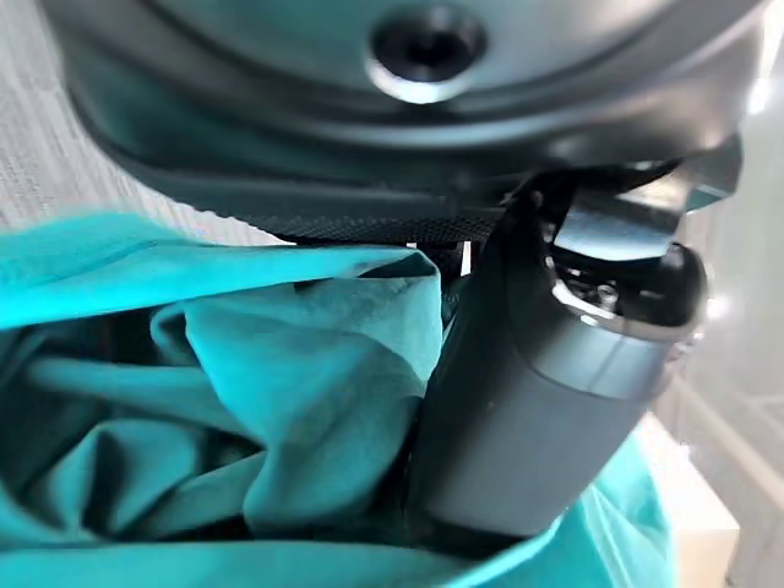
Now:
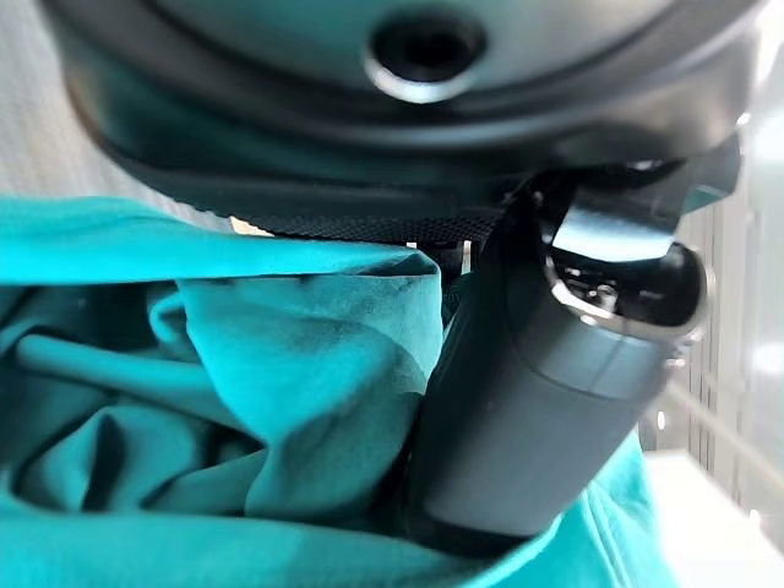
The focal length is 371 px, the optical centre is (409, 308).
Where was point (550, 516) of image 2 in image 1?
on the gripper
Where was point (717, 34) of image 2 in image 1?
on the gripper
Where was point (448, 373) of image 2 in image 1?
on the gripper
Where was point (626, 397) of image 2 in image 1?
on the gripper
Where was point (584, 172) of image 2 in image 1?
on the gripper
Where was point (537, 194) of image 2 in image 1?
on the gripper
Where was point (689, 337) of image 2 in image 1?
on the gripper
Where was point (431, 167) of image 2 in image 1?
on the gripper
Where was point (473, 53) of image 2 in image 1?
on the gripper
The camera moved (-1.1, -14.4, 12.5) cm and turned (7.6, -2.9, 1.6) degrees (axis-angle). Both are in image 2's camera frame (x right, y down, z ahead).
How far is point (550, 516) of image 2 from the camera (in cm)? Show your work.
Match in image 1: it moves with the camera, so can't triangulate
Depth ~ 8.0 cm
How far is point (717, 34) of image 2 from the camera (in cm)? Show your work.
Match in image 1: it moves with the camera, so can't triangulate
Depth ~ 4.3 cm
